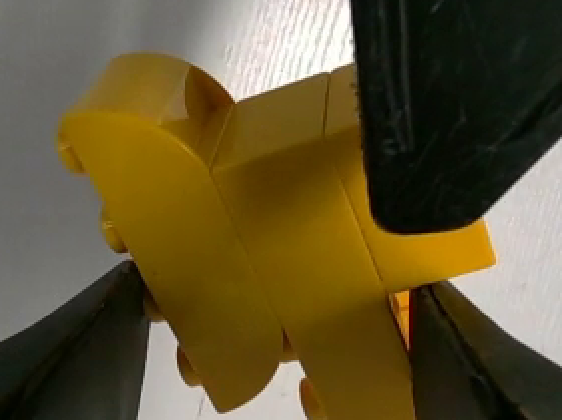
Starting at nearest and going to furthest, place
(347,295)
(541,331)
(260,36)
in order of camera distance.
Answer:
1. (347,295)
2. (260,36)
3. (541,331)

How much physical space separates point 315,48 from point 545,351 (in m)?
0.168

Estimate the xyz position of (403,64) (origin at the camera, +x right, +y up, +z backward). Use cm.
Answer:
(1.3, 1.5, -8.0)

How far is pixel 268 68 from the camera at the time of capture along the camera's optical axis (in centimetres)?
30.2

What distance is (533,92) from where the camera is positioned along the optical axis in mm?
82

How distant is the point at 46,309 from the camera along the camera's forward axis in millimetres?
303

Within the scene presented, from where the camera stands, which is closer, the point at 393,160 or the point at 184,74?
the point at 393,160

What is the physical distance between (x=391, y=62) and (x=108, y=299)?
0.214 feet

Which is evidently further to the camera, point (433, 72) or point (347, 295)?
point (347, 295)

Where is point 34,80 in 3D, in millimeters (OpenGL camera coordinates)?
(-90, 48, -288)

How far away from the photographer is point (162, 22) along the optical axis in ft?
0.960

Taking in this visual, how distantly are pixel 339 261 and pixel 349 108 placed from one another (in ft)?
0.082

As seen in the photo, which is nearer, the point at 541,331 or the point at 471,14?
the point at 471,14

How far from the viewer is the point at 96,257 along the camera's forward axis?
0.993ft

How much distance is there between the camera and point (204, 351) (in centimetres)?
14.2

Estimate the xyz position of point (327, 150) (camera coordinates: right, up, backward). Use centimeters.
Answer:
(0.7, 0.9, -12.0)

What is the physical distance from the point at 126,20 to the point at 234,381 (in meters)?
0.184

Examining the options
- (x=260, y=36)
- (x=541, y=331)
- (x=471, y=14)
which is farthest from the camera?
(x=541, y=331)

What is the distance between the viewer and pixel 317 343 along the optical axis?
138 mm

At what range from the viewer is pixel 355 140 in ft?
0.390

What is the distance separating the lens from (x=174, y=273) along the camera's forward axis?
0.134m

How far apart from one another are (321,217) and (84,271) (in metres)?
0.197
